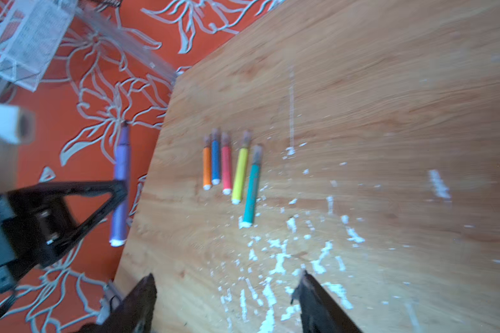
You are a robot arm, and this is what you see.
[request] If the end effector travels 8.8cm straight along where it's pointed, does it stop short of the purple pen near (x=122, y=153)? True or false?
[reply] true
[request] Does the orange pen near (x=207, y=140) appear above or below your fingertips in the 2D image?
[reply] above
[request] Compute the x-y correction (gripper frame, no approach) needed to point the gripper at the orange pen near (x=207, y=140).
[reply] 4.3cm left; 10.4cm down
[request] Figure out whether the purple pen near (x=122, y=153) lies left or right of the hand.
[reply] left
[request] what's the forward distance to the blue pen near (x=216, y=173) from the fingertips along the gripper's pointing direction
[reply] about 33.2cm
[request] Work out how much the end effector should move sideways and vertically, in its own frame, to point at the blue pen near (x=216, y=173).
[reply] 1.9cm left; 13.4cm down
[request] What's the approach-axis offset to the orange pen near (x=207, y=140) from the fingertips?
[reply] about 43.3cm
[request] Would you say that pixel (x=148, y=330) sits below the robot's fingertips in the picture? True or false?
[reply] true
